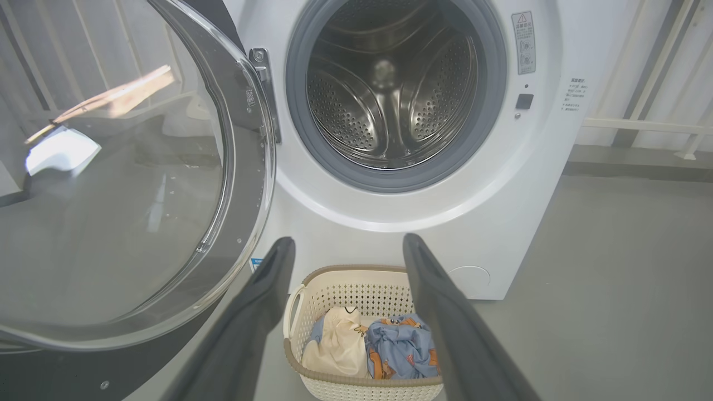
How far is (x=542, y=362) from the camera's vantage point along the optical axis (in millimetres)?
520

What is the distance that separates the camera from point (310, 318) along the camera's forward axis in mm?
546

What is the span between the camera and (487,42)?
0.373 m

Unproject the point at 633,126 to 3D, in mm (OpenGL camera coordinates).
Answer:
(1266, 309, -1197)

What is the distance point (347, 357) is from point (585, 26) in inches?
23.60

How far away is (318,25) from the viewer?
0.370m

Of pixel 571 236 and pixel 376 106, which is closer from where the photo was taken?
pixel 376 106

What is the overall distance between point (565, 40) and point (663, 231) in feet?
3.154

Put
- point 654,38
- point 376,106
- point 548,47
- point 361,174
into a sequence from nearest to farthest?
point 548,47 → point 361,174 → point 376,106 → point 654,38

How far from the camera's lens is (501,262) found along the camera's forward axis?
563 millimetres

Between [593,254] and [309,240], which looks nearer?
[309,240]

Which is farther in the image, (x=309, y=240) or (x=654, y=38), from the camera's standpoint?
(x=654, y=38)

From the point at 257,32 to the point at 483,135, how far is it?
37.5cm

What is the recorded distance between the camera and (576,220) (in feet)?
3.037

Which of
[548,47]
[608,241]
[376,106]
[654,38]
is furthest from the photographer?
[654,38]

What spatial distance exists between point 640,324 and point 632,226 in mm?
476

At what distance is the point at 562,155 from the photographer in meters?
0.440

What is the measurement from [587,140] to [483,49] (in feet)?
4.396

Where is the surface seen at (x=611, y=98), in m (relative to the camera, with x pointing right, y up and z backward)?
(1.141, 0.426, -1.177)

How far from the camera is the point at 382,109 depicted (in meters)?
0.633

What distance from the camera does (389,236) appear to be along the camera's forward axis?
1.779ft

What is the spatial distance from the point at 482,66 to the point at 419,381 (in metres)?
0.456

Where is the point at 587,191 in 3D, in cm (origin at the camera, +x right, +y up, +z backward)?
(94.7, 0.8, -109.7)
